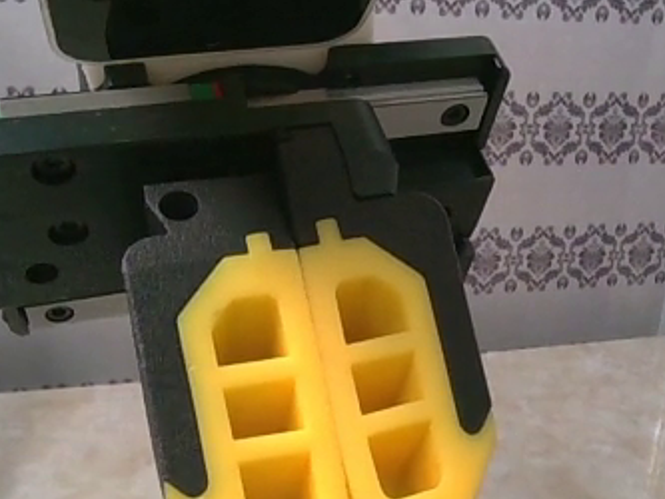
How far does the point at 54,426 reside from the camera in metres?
0.598

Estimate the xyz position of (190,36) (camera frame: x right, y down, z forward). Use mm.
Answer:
(-19, -29, 109)

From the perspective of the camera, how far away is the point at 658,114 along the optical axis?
77.4 cm

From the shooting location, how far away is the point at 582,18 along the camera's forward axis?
2.377 ft

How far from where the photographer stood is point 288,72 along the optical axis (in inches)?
5.75

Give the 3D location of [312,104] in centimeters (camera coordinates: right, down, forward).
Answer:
(-0.3, -2.4, 13.5)

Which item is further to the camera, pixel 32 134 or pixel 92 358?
pixel 92 358

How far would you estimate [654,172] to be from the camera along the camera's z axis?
31.33 inches

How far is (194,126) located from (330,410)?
50mm

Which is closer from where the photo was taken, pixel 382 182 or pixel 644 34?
pixel 382 182

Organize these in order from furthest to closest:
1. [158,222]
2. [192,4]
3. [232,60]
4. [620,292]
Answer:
[620,292], [232,60], [158,222], [192,4]

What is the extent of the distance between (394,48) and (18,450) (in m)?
0.514

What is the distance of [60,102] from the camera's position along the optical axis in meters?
0.129

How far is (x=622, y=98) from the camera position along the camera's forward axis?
0.760 m

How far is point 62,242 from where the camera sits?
0.452 feet

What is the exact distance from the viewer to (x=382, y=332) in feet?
0.418

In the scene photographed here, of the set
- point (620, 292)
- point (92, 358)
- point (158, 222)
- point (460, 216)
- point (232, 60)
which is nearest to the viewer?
point (158, 222)

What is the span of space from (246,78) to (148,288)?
0.046 meters

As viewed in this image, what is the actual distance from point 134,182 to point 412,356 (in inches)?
2.10

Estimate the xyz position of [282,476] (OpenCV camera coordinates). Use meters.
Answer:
(-0.007, 0.033, 0.113)

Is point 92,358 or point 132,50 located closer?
point 132,50

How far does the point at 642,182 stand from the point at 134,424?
546mm

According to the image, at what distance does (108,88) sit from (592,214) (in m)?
0.726
